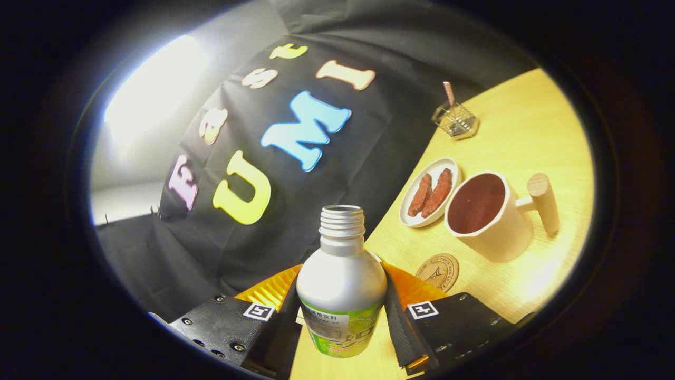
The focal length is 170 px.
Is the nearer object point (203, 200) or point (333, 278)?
point (333, 278)

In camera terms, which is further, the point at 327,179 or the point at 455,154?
the point at 327,179

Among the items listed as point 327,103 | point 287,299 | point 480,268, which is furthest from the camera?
point 327,103

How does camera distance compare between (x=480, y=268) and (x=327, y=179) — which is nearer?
(x=480, y=268)

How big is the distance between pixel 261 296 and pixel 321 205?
23.57 inches

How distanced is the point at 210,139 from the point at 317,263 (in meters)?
1.012

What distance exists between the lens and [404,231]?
0.425 m

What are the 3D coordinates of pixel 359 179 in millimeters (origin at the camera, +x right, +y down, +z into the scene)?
(63, -76, 666)

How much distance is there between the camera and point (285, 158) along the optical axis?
2.200 ft

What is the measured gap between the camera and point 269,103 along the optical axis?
65.9 centimetres

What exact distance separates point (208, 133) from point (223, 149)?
22.1 cm

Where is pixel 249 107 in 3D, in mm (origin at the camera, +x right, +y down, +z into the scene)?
(-473, -516, 665)

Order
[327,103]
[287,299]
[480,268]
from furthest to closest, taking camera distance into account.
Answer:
[327,103] > [480,268] > [287,299]

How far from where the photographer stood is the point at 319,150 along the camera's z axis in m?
0.664

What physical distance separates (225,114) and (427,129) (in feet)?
3.387

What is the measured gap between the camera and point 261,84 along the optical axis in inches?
25.77

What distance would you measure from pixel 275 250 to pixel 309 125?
0.638 m

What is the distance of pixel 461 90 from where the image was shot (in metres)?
0.470

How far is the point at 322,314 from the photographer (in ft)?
0.281

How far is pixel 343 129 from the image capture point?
654 mm

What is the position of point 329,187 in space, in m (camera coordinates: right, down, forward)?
(-0.056, -0.043, 0.672)

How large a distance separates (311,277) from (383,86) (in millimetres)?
859

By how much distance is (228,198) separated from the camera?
0.695m
